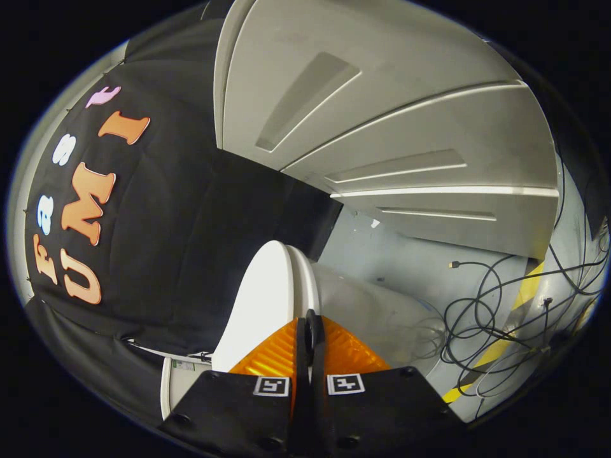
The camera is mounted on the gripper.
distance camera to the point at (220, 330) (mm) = 1166
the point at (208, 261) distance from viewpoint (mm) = 941
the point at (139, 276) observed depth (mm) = 788
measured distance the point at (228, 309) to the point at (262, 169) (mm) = 927
